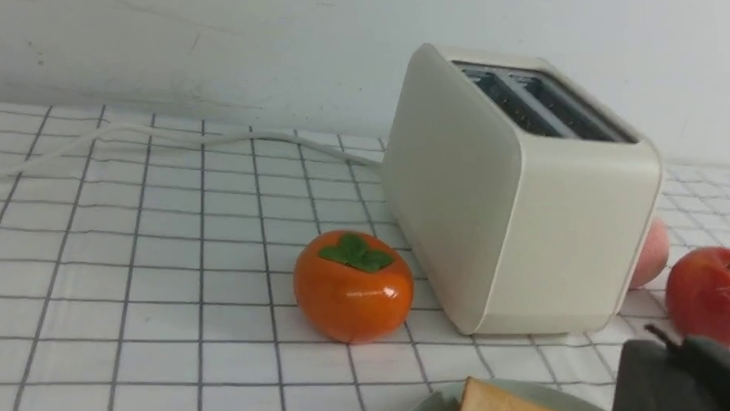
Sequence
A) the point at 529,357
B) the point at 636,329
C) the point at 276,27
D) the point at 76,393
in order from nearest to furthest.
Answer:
the point at 76,393 → the point at 529,357 → the point at 636,329 → the point at 276,27

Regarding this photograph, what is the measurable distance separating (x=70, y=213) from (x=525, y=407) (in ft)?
1.23

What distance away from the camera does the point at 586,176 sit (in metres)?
0.44

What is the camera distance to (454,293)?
509 mm

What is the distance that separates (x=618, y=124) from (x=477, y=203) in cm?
11.4

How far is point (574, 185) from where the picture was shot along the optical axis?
444 millimetres

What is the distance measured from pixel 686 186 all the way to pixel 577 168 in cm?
53.7

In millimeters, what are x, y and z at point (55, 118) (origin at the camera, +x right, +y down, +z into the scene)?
(-299, -84, 710)

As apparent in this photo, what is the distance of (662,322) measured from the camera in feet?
1.94

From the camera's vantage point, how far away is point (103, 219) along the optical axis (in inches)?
22.46

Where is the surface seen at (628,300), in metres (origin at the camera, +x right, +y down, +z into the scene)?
(0.227, 0.082, 0.610)

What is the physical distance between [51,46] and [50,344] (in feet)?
1.30

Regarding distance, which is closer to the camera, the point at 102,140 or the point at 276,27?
the point at 102,140

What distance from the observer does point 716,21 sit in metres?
0.84

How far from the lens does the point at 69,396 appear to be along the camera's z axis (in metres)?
0.41

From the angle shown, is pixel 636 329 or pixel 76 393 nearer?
pixel 76 393

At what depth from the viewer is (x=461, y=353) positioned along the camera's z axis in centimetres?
51.3

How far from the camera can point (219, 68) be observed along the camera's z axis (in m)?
0.77

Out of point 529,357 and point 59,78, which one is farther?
point 59,78

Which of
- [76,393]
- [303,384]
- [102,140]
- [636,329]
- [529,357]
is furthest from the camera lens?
[102,140]

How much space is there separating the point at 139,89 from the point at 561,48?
0.47 metres

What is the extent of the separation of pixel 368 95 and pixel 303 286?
385 millimetres

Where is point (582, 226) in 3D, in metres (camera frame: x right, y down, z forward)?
(0.142, 0.014, 0.464)
